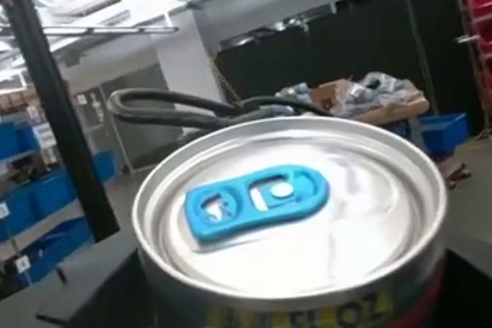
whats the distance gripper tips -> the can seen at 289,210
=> 3.2cm.
